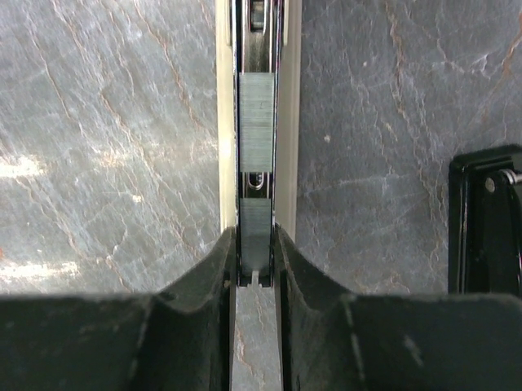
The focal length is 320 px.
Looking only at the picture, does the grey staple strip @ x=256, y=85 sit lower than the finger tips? no
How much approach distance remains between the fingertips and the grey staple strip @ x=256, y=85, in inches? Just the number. 0.6
